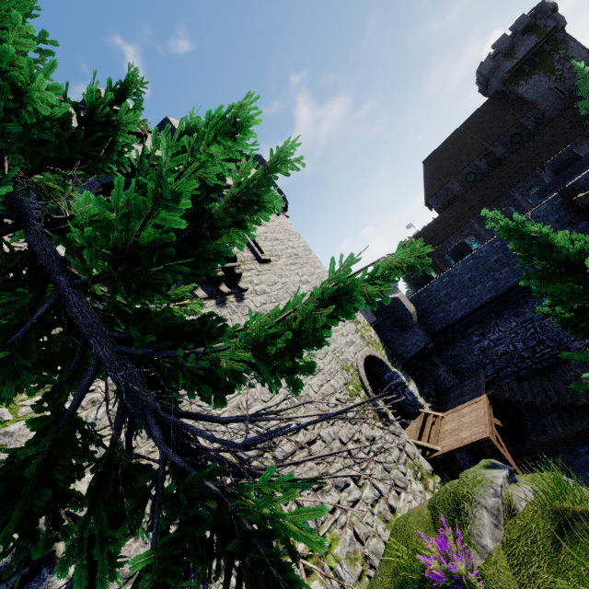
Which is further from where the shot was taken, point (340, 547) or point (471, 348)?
point (471, 348)

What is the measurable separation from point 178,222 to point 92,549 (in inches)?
99.6

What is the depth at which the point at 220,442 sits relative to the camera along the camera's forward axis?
2178 mm

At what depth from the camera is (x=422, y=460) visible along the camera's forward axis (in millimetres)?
10453

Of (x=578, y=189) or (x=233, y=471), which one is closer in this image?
(x=233, y=471)

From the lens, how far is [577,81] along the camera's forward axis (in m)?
28.4

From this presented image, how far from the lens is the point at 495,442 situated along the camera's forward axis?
32.0 ft

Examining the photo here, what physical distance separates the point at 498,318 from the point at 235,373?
1827 centimetres

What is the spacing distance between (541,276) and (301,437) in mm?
6908

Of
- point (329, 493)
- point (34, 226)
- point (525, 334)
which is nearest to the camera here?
point (34, 226)

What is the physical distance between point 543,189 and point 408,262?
21527 mm

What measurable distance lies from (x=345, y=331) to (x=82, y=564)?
12413 mm

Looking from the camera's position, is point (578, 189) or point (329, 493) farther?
point (578, 189)

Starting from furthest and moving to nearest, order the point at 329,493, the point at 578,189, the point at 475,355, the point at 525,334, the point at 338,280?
1. the point at 475,355
2. the point at 525,334
3. the point at 578,189
4. the point at 329,493
5. the point at 338,280

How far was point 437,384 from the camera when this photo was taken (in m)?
16.2

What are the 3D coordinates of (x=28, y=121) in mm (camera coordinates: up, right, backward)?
(1653, -2539, -2807)

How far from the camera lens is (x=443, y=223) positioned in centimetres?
3944

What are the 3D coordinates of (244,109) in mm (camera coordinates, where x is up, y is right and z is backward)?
(987, -267, -1567)

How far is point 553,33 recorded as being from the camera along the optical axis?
108ft

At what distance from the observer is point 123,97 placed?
342 cm

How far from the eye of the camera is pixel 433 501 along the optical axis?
488 centimetres

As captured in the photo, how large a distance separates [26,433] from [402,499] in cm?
881

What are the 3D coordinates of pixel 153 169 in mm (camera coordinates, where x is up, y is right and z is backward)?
(1252, -1418, -2957)
